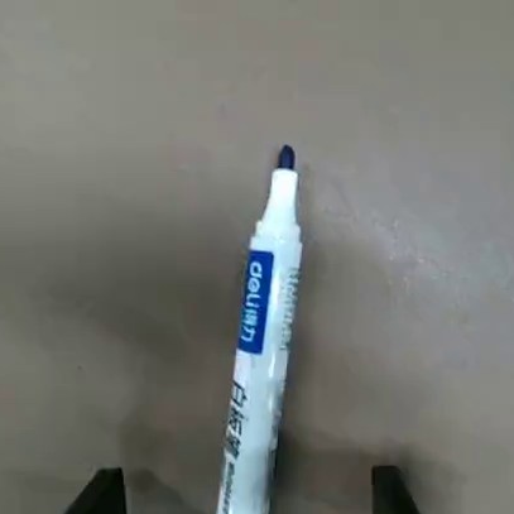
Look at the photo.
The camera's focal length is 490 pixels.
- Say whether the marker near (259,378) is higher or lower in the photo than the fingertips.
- Higher
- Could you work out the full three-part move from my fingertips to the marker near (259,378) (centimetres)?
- Right by 0.3 centimetres, up by 3.7 centimetres and back by 1.6 centimetres
